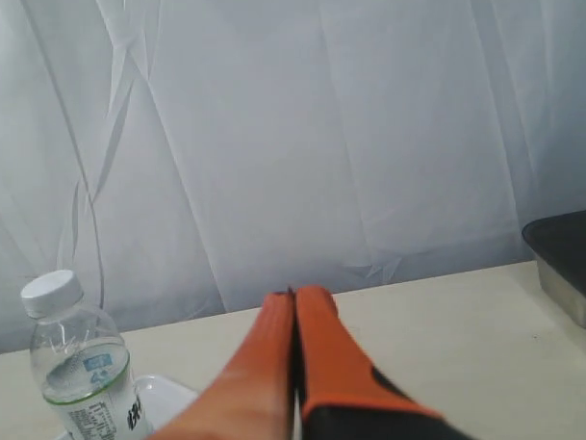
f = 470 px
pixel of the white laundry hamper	not found
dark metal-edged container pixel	(568, 262)
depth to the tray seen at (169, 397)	566 millimetres
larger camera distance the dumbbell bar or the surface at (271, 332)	no dumbbell bar in this image
